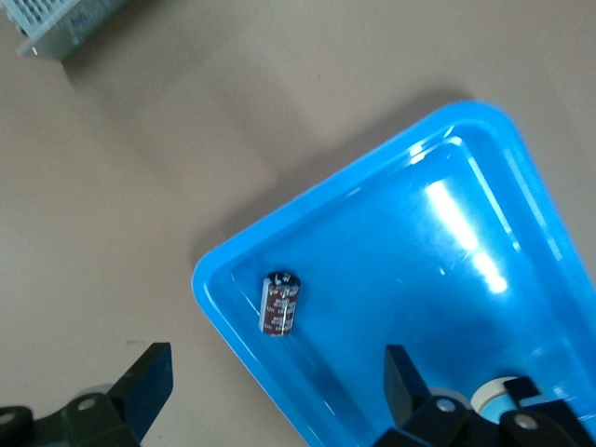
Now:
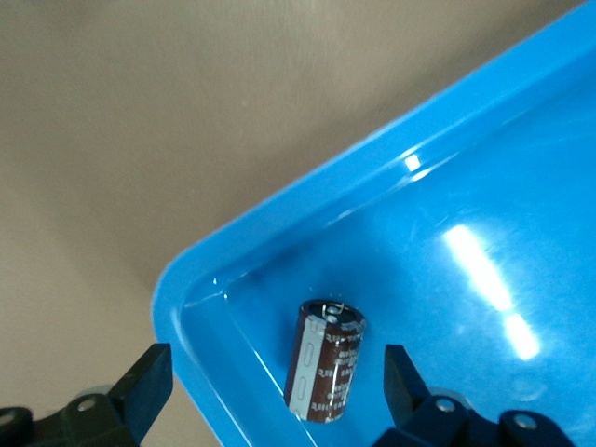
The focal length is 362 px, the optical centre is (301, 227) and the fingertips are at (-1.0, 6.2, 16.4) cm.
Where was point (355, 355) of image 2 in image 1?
[292, 301]
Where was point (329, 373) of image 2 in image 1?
[271, 309]
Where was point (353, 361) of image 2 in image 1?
[292, 305]
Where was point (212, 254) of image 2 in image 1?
[224, 255]
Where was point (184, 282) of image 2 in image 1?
[209, 269]
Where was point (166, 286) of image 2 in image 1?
[199, 271]
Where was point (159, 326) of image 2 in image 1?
[197, 291]
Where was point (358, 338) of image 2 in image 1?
[291, 293]
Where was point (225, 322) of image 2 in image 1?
[232, 287]
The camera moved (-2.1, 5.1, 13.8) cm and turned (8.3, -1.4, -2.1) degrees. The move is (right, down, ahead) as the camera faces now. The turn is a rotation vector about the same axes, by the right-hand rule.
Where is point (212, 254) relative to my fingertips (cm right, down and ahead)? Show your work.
In image 1: (224, 255)
Lens distortion: small
Corrected for the turn = (224, 255) rotated by (-8.3, 1.4, 2.1) degrees = (230, 306)
Disparity in y = 306 - 254 = 52 px
Pixels from centre = 306 - 227 = 79 px
Depth = (focal length × move down - pixels from centre × move ahead) / disparity = (362 × 5.1 - 79 × 13.8) / 52 = (1846.2 - 1090.2) / 52 = 756 / 52 = 14.5 cm
Right of the camera = (x - centre x) × depth / focal length = (212 - 301) × 14.5 / 362 = -3.6 cm
Down from the camera = (y - centre y) × depth / focal length = (254 - 227) × 14.5 / 362 = 1.1 cm
From the fingertips = (right, down, depth) - fingertips = (-3.6, 1.1, 14.5) - (-1.0, 6.2, 16.4) = (-2.6, -5.1, -1.9) cm
If I closed now, would that point be between the fingertips? no
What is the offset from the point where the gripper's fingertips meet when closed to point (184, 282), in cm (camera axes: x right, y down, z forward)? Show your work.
In image 1: (209, 269)
Lens distortion: small
Corrected for the turn = (209, 269) rotated by (-8.3, 1.4, 2.1) degrees = (214, 320)
Disparity in y = 320 - 282 = 38 px
Pixels from centre = 320 - 227 = 93 px
Depth = (focal length × move down - pixels from centre × move ahead) / disparity = (362 × 5.1 - 93 × 13.8) / 38 = (1846.2 - 1283.4) / 38 = 562.8 / 38 = 14.8 cm
Right of the camera = (x - centre x) × depth / focal length = (184 - 301) × 14.8 / 362 = -4.8 cm
Down from the camera = (y - centre y) × depth / focal length = (282 - 227) × 14.8 / 362 = 2.2 cm
From the fingertips = (right, down, depth) - fingertips = (-4.8, 2.2, 14.8) - (-1.0, 6.2, 16.4) = (-3.8, -4.0, -1.6) cm
If I closed now, would that point be between the fingertips? no
